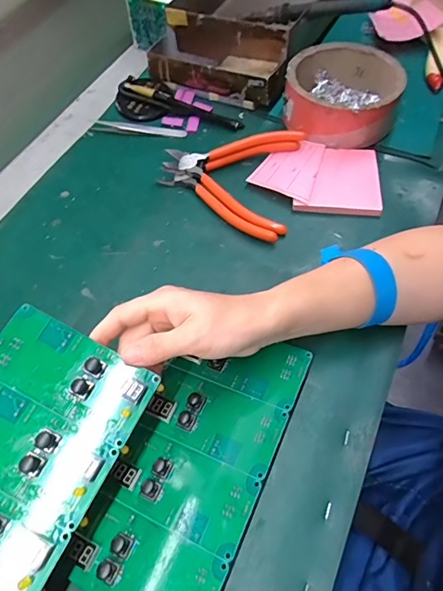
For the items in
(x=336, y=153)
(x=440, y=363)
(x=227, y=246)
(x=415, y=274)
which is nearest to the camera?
(x=415, y=274)

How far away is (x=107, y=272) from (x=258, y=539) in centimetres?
25.1

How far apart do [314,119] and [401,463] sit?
37.4 centimetres

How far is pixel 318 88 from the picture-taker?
50.6 cm

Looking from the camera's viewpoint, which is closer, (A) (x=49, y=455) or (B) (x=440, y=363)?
(A) (x=49, y=455)

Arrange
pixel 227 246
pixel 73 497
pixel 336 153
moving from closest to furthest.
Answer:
1. pixel 73 497
2. pixel 227 246
3. pixel 336 153

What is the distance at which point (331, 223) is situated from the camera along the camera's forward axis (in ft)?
1.368

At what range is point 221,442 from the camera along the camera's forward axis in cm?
29.7

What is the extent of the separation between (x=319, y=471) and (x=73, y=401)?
0.174 meters

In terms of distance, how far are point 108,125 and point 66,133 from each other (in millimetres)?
50

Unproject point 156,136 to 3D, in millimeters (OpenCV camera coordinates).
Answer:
(-75, -182, 488)

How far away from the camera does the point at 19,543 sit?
23.6 cm

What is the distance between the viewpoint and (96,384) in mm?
272

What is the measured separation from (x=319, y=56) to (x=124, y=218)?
30.3cm

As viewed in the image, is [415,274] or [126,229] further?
[126,229]

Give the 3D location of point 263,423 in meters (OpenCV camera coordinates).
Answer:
(0.030, 0.090, 0.299)

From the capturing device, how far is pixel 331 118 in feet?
1.407

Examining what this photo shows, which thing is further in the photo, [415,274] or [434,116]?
[434,116]

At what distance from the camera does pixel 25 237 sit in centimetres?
41.4

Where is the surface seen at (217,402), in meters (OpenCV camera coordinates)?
(-0.003, 0.079, 0.314)

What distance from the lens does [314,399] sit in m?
0.328

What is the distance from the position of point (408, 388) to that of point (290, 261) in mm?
829

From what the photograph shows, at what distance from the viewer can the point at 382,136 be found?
0.466 m
